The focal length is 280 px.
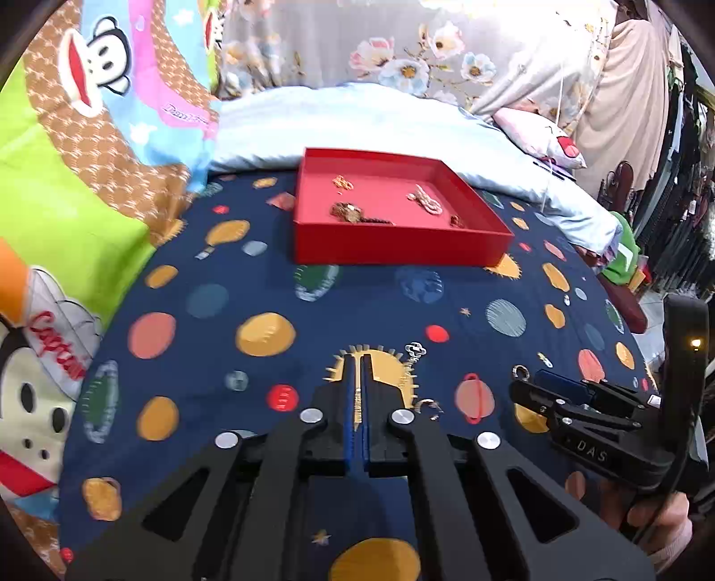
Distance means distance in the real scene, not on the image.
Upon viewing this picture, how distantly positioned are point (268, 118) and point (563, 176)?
1079mm

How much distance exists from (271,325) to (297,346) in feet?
0.097

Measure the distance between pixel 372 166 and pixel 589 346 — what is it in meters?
0.423

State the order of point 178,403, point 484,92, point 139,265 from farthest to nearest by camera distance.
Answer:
1. point 484,92
2. point 139,265
3. point 178,403

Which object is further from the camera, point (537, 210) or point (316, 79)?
point (316, 79)

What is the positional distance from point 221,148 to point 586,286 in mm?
663

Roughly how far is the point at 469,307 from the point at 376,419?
209 millimetres

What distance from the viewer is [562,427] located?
0.390ft

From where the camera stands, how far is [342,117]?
0.640 metres

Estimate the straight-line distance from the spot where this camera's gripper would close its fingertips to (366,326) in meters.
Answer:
0.098

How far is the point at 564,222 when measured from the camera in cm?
53.8

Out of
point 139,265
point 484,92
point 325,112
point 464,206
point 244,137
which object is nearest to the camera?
point 139,265

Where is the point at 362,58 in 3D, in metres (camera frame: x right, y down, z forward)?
(0.018, -0.958, 0.836)

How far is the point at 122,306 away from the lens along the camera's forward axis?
7.86 inches

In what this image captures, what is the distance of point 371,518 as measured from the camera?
0.406 ft

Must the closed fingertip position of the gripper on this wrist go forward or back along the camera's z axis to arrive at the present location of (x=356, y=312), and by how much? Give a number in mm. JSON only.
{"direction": "forward", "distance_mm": 108}

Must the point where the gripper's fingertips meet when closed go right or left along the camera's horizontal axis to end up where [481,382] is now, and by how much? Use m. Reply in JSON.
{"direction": "right", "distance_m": 0.102}

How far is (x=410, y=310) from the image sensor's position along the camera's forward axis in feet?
0.810

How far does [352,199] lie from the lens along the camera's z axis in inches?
14.99

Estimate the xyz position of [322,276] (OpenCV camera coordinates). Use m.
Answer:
(-0.034, -0.013, 0.263)

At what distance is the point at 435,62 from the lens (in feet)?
2.759

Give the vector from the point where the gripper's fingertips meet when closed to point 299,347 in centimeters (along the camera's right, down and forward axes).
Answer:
(-4.5, 0.9, 7.5)

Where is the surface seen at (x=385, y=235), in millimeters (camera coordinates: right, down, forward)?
(26, -52, 256)

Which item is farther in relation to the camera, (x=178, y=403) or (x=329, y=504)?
(x=178, y=403)

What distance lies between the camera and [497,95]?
0.913 meters

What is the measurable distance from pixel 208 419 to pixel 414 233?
0.772ft

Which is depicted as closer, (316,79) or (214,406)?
(214,406)
